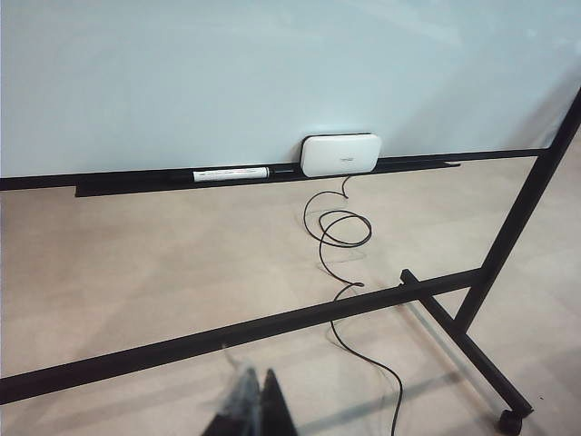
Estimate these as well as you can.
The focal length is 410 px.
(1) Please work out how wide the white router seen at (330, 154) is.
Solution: Approx. 5.9 centimeters
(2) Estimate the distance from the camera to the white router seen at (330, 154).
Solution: Approx. 61.5 centimeters
